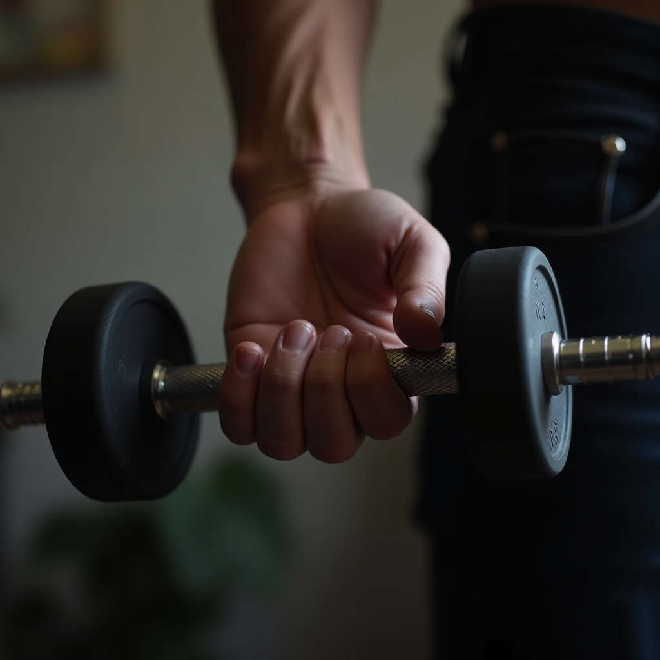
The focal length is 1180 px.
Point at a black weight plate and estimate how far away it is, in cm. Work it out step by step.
Location: (510, 363)
Edges: (499, 251), (519, 478)
Apparent size = sqrt((519 - 499)^2 + (478 - 251)^2) = 228 px
Physical size ≈ 11.2 cm
Depth = focal length * physical size / apparent size = 1180 * 11.2 / 228 = 58.0 cm
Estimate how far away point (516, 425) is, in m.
0.57
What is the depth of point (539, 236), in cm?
75.9
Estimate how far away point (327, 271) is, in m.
0.78
